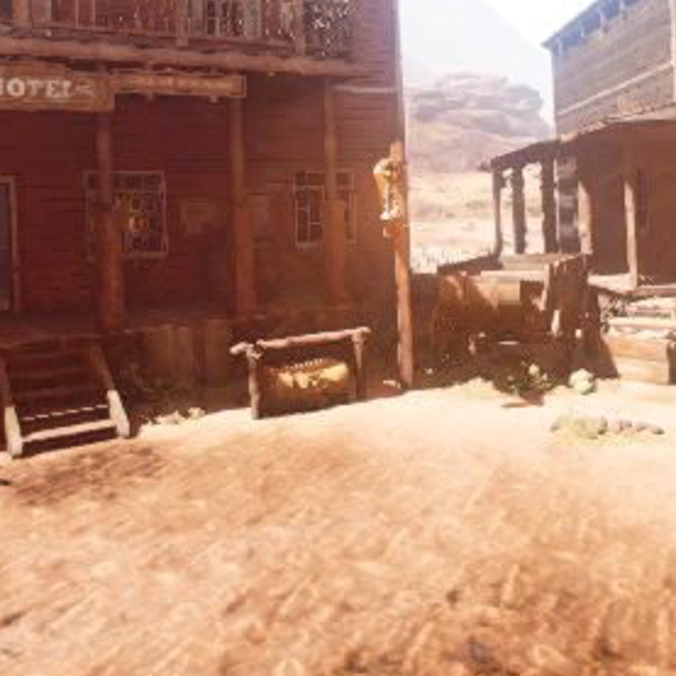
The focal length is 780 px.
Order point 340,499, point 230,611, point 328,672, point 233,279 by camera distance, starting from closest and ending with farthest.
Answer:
point 328,672 < point 230,611 < point 340,499 < point 233,279

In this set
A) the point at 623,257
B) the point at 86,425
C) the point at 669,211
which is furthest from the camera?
the point at 623,257

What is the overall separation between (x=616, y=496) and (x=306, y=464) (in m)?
2.91

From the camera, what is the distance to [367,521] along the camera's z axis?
657 centimetres

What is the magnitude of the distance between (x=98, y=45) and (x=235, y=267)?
3.72 meters

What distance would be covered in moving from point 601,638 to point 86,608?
3.17 metres

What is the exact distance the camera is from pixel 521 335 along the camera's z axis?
11.2 meters

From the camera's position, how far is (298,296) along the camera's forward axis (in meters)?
14.3

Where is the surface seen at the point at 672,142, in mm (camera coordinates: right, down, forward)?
(6486, -3847, 14671)

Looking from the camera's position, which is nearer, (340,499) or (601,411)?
(340,499)

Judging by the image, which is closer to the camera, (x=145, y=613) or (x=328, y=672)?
(x=328, y=672)

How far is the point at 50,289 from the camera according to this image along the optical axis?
514 inches

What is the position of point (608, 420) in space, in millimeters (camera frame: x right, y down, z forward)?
(3052, 857, 9042)

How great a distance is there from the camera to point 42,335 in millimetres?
10660

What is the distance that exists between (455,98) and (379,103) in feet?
163

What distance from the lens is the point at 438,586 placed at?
215 inches

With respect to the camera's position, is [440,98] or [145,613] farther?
[440,98]

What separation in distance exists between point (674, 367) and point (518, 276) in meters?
2.40

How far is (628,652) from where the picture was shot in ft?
15.1

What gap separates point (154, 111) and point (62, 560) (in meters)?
9.39

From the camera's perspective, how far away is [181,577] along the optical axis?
5.73 metres

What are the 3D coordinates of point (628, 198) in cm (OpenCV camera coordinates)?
(485, -239, 1278)

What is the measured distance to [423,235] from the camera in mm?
36916
